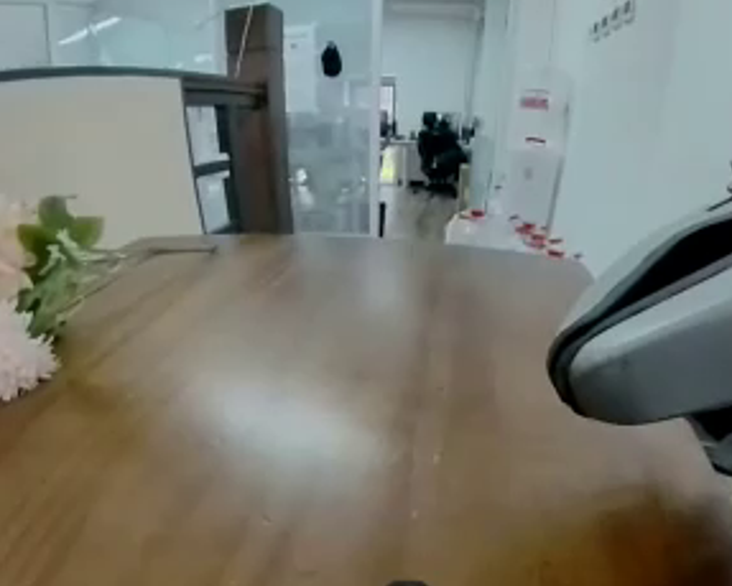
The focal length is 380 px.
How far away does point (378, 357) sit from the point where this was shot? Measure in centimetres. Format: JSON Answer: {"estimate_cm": 22.6}
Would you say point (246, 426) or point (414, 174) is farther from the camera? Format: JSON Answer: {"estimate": "point (414, 174)"}
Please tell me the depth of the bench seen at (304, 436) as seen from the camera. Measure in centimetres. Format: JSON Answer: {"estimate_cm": 16.4}
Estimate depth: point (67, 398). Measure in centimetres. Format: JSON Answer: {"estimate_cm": 19.9}
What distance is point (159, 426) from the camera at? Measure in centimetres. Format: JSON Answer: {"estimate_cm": 17.3}
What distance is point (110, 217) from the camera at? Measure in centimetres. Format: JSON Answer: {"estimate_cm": 54.9}
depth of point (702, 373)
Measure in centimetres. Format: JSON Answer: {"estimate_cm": 6.7}
